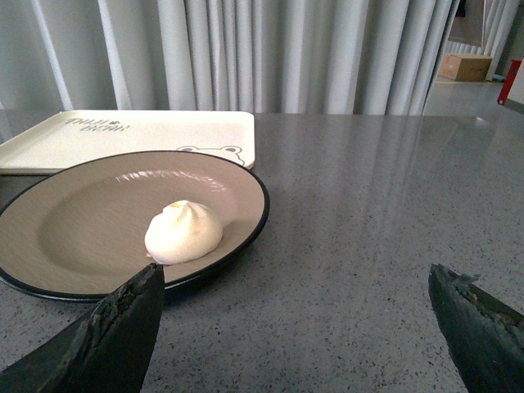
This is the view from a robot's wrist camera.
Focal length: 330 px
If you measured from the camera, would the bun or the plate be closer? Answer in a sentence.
The bun is nearer.
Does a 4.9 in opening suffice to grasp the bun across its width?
Yes.
